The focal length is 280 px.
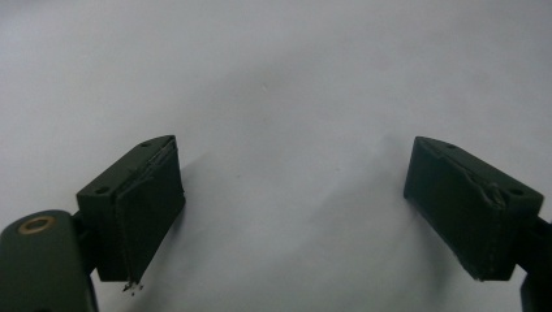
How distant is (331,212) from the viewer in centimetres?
10.0

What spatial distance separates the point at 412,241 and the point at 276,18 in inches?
4.59

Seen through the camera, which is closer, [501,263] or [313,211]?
[501,263]

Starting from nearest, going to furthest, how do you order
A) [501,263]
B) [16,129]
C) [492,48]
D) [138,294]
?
[501,263] → [138,294] → [16,129] → [492,48]

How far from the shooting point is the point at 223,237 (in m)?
0.10

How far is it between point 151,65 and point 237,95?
43 mm

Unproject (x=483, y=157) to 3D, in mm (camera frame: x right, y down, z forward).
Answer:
(81, 1, 110)

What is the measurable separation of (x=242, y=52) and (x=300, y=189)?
70mm

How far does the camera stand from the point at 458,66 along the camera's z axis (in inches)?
5.10

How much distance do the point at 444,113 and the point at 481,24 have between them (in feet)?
0.21

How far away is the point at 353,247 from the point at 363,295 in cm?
1.5

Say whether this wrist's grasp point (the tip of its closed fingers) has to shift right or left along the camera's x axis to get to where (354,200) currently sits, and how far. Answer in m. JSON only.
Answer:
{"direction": "right", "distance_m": 0.018}

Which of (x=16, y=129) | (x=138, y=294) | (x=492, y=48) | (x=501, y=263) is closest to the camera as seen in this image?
(x=501, y=263)

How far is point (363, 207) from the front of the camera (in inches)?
3.98

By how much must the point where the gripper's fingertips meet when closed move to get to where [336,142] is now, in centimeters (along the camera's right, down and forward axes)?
(1.4, -0.7, 0.0)

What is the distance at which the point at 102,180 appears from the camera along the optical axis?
6.5 centimetres

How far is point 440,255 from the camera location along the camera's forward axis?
0.310 ft

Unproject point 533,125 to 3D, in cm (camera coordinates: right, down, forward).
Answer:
(10.7, -1.3, 11.7)

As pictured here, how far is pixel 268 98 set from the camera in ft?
0.39

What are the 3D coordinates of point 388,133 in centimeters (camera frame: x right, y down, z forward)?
(4.5, -0.9, 11.4)

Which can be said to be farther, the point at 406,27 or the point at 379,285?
the point at 406,27

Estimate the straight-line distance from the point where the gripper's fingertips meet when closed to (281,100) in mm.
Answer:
28

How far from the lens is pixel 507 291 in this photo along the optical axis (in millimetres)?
83

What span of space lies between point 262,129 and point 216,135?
1.8 centimetres

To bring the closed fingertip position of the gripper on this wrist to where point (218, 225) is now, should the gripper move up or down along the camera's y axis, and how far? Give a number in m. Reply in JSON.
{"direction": "down", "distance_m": 0.022}

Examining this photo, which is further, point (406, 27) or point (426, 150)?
point (406, 27)

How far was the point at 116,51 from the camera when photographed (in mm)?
129
